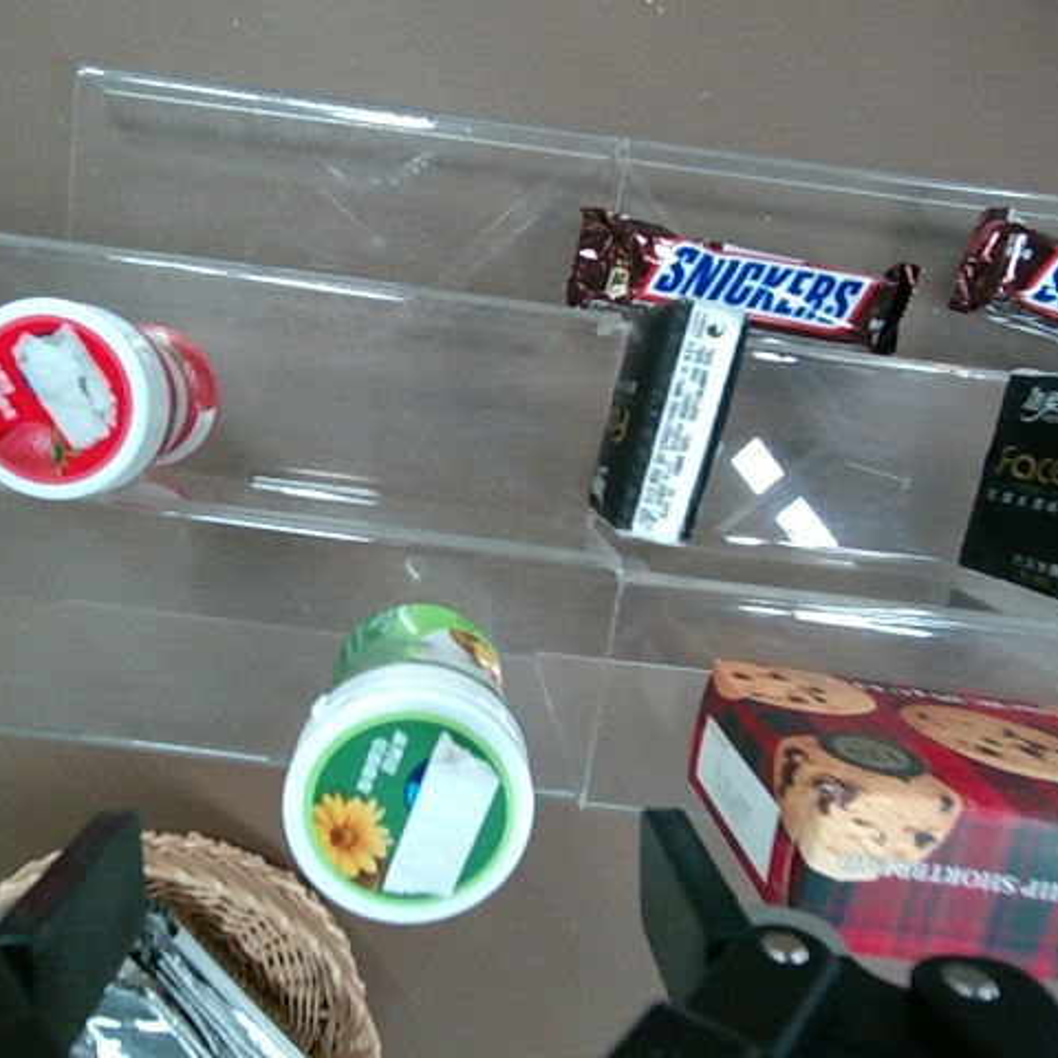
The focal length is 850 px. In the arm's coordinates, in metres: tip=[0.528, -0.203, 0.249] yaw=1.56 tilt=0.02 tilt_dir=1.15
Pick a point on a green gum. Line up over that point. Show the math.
Green gum: pixel (411, 781)
Going straight down, the gripper lands at: (401, 760)
Gap right in the image ≈ 0.002 m
Gap up in the image ≈ -0.005 m
Image right, in the arm's axes = (cos(yaw), sin(yaw)) = (cos(1.56), sin(1.56)) = (0.011, 1.000)
Image up, in the arm's axes = (-sin(yaw), cos(yaw)) = (-1.000, 0.011)
Move = gap right · image right + gap up · image up = 0.002 · (0.011, 1.000) + (-0.005) · (-1.000, 0.011) = (0.005, 0.002) m
Target = tip + move = (0.528, -0.203) + (0.005, 0.002) = (0.533, -0.201) m
Distance to move = √(0.005² + 0.002²) = 0.005 m
Lined up to begin with (within 0.02 m)? 0.005 < 0.02, so yes
